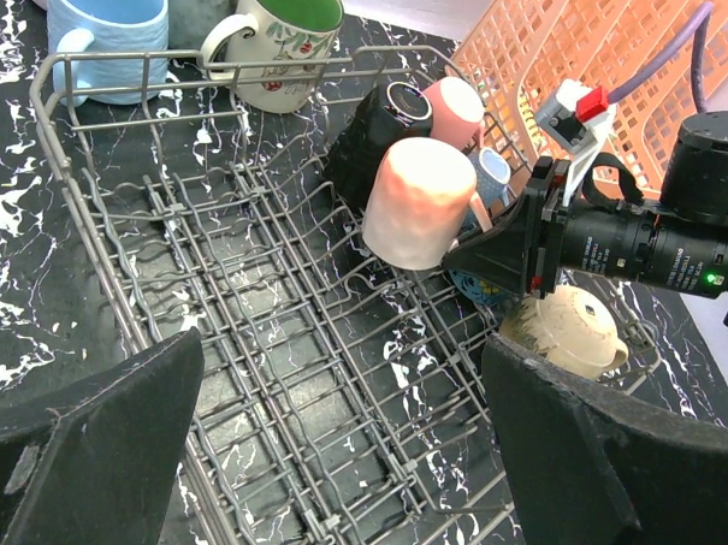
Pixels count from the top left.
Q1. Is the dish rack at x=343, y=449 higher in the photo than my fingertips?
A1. No.

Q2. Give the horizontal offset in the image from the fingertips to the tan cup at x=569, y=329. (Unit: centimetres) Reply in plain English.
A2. Measured left/right from the fingertips, the tan cup at x=569, y=329 sits 20.1 cm right.

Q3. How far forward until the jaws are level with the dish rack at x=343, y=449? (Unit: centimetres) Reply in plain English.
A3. Ignoring sideways offset, the dish rack at x=343, y=449 is ahead of the fingertips along the gripper's axis by 6.5 cm.

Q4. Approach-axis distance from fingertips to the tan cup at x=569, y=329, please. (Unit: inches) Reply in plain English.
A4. Along where the gripper points, the separation between its tips and the tan cup at x=569, y=329 is 6.3 in.

